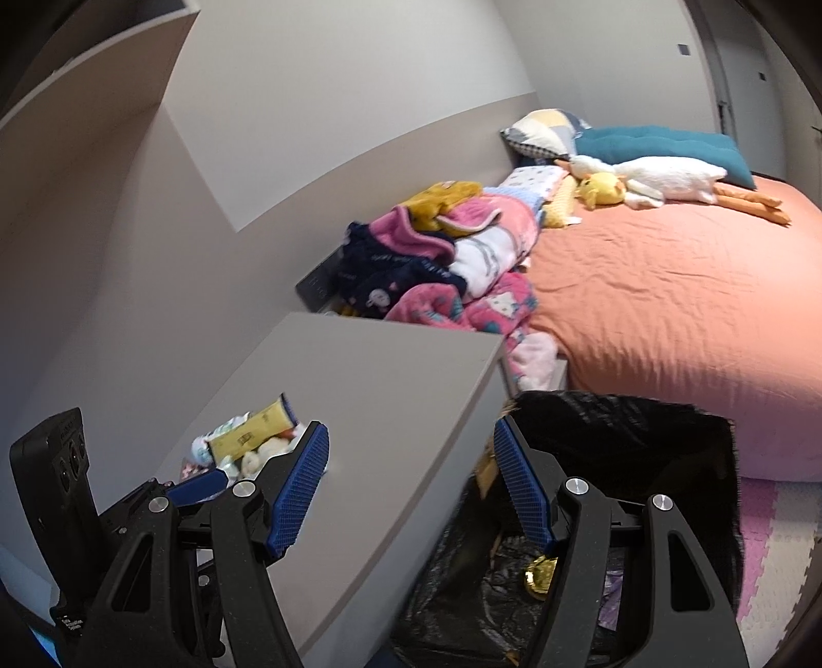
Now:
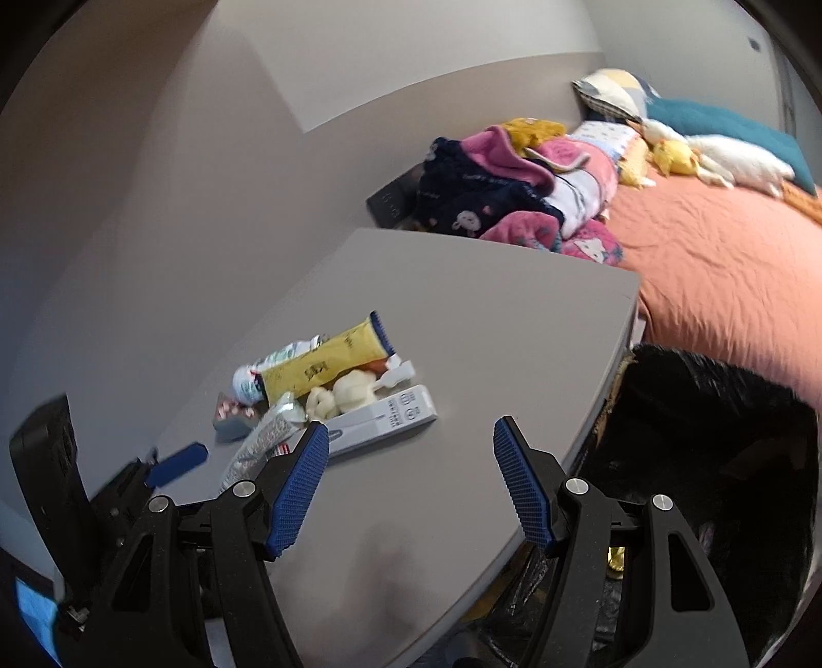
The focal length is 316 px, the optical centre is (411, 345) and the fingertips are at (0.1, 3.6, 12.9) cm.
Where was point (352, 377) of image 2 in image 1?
[270, 443]
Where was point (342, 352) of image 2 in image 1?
[262, 425]
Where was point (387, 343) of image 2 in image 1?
[293, 416]
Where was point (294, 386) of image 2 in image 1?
[232, 451]
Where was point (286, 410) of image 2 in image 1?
[227, 468]
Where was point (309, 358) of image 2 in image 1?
[239, 430]
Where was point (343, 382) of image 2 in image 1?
[264, 447]
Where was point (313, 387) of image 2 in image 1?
[246, 451]
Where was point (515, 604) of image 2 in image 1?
[410, 617]
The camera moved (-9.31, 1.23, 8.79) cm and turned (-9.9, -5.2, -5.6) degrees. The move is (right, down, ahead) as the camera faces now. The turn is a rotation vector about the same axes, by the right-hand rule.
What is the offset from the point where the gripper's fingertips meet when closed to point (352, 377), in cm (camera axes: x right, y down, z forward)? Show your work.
In image 1: (270, 443)
Lens distortion: too large to triangulate
Depth ≈ 28.3 cm
Right of the camera = (x - centre x) · depth / focal length = (352 - 411) · 28.3 / 316 = -5.3 cm
Down from the camera = (y - centre y) · depth / focal length = (377 - 345) · 28.3 / 316 = 2.9 cm
Offset = (right, down, depth) - fingertips = (-5.3, 2.9, 28.3) - (0.1, 3.6, 12.9) = (-5.4, -0.7, 15.4) cm
Between the fingers? no
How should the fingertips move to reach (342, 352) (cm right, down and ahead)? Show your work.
In image 1: (262, 425)
Lens distortion: too large to triangulate
Depth ≈ 28.6 cm
Right of the camera = (x - centre x) · depth / focal length = (342 - 411) · 28.6 / 316 = -6.2 cm
Down from the camera = (y - centre y) · depth / focal length = (352 - 345) · 28.6 / 316 = 0.6 cm
Offset = (right, down, depth) - fingertips = (-6.2, 0.6, 28.6) - (0.1, 3.6, 12.9) = (-6.3, -3.0, 15.7) cm
Between the fingers? no
